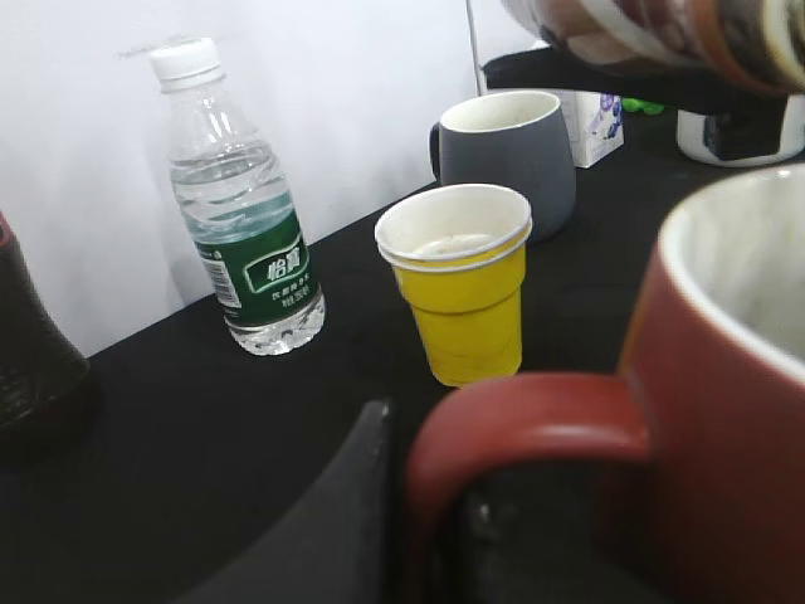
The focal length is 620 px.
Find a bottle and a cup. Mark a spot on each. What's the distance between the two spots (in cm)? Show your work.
Bottle: at (230, 188), depth ≈ 32.2 cm
Cup: at (450, 242), depth ≈ 32.0 cm
Difference in the image plane ≈ 11.8 cm
Depth difference = 32.2 − 32.0 = 0.2 cm
Distance = √(difference in the image plane² + depth difference²) = √(11.8² + 0.2²) = 11.8 cm
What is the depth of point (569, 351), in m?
0.322
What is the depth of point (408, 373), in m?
0.329
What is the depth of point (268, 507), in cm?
27.1
